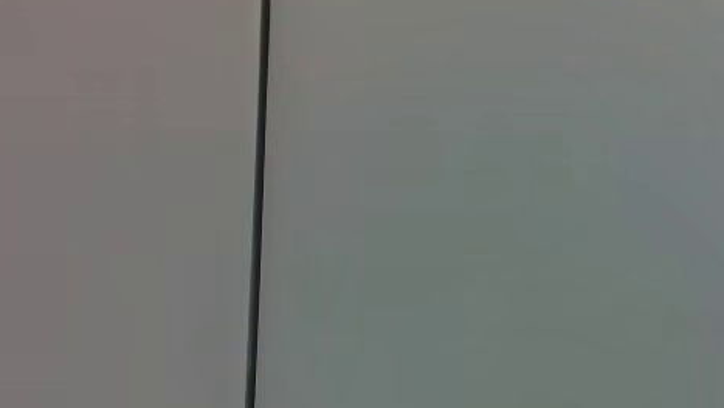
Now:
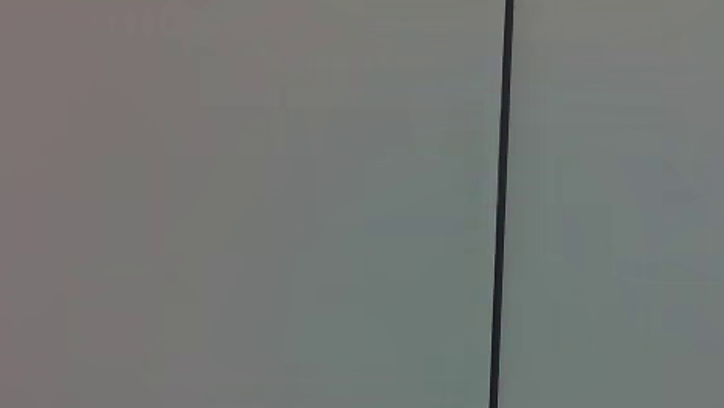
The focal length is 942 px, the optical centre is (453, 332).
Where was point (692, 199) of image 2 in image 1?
[451, 364]
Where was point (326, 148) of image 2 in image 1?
[50, 309]
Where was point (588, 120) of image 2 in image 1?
[342, 281]
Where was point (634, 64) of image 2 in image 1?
[389, 226]
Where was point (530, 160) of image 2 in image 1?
[282, 323]
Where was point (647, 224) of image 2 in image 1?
[406, 390]
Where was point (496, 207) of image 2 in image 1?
[245, 373]
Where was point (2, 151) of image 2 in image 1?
out of view
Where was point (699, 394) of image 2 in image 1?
out of view
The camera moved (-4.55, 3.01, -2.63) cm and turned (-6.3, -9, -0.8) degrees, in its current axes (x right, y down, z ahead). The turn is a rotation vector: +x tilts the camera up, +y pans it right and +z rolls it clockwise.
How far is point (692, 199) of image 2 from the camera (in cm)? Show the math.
Same point in image 1: (451, 364)
Lens distortion: small
Without the rotation = (451, 364) rotated by (6.3, 9, 0.8) degrees = (601, 261)
Disparity in x = 601 - 692 = -91 px
Pixels from centre = 601 - 453 = 148 px
Depth = (focal length * move right - pixels from centre * move ahead) / disparity = (942 * (-4.55) - 148 * (-2.63)) / (-91) = (-4286.1 - (-389.24)) / (-91) = -3896.86 / (-91) = 42.8 cm
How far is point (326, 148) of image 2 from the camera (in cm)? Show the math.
Same point in image 1: (50, 309)
Lens distortion: small
Without the rotation = (50, 309) rotated by (6.3, 9, 0.8) degrees = (214, 204)
Disparity in x = 214 - 326 = -112 px
Pixels from centre = 214 - 453 = -239 px
Depth = (focal length * move right - pixels from centre * move ahead) / disparity = (942 * (-4.55) - (-239) * (-2.63)) / (-112) = (-4286.1 - 628.57) / (-112) = -4914.67 / (-112) = 43.9 cm
